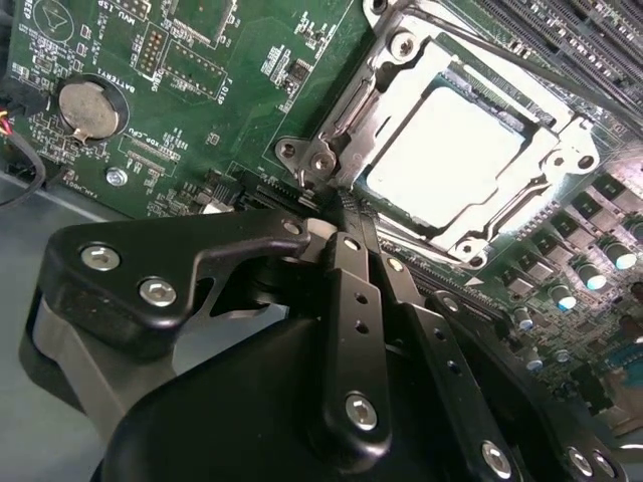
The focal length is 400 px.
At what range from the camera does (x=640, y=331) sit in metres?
0.182

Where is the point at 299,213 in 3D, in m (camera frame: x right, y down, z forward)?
(-0.008, -0.010, 0.158)

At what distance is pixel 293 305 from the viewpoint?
0.111 meters

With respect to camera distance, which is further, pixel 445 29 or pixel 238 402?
pixel 445 29

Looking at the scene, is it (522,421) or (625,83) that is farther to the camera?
(625,83)

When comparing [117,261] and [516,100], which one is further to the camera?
[516,100]

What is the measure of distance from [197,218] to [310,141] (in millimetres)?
65

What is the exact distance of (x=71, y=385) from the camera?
0.069 metres

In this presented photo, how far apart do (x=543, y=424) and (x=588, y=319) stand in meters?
0.137

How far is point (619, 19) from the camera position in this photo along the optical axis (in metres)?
0.117

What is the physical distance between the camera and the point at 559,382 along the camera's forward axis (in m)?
0.220

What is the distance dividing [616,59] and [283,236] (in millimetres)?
118

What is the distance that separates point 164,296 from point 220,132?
0.090 m

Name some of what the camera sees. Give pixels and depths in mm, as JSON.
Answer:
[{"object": "thin metal lever rod", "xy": [510, 57], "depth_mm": 125}, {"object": "coin battery", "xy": [83, 109], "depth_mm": 136}, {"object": "cpu cover", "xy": [367, 95], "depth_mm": 129}]

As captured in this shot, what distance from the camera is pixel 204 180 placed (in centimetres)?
15.7

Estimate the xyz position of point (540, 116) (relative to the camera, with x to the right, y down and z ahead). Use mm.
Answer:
(76, -42, 136)

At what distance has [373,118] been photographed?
0.132 metres

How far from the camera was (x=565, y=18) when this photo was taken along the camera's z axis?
0.117 m
